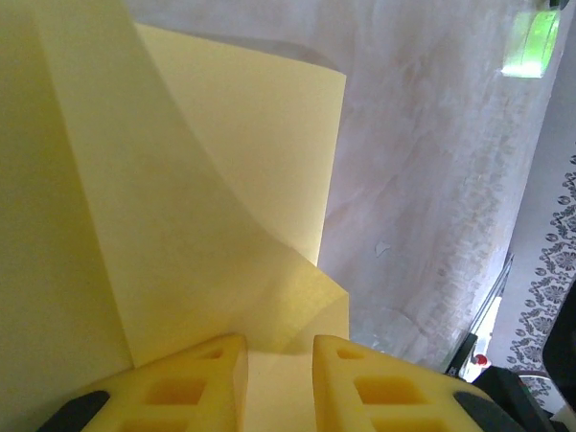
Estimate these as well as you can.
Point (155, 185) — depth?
Looks like 2.6 in.
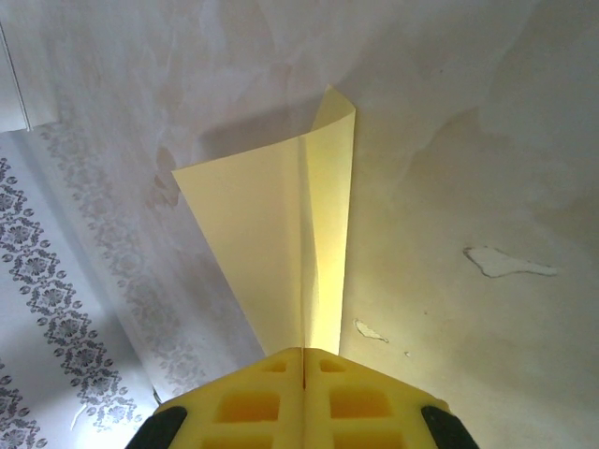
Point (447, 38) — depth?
Looks like 2.5 in.
